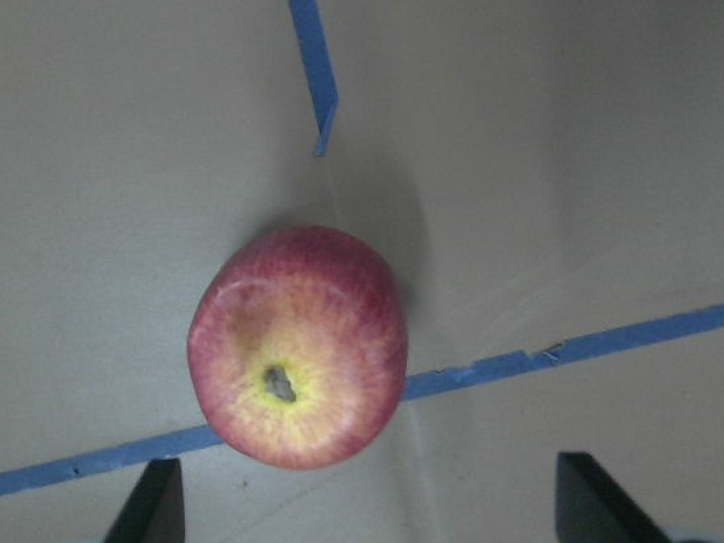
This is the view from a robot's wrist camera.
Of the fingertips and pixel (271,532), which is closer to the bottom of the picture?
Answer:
pixel (271,532)
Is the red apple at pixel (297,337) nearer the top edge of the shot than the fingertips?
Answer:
yes
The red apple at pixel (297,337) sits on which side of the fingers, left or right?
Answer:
left
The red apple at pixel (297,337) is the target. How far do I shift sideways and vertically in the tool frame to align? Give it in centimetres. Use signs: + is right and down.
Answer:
-1.8, -2.8
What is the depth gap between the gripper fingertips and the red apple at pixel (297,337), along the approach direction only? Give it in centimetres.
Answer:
2.8
